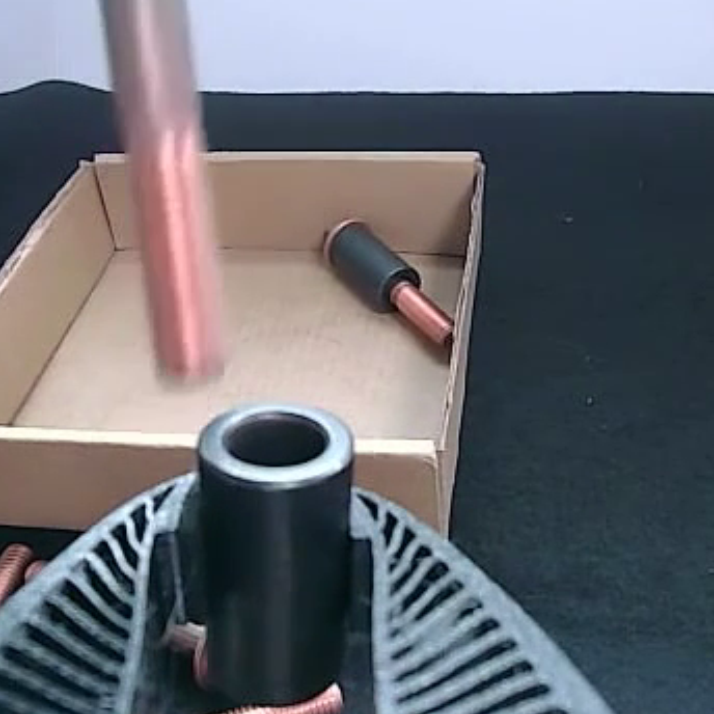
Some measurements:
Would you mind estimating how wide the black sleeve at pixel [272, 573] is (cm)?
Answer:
approximately 1.9 cm
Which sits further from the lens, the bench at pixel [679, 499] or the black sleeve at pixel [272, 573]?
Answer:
the bench
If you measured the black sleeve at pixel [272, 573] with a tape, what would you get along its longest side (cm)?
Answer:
approximately 3.9 cm
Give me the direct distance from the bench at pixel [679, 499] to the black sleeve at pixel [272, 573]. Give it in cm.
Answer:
approximately 19.4 cm
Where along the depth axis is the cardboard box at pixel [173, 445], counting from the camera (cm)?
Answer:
approximately 24.8 cm
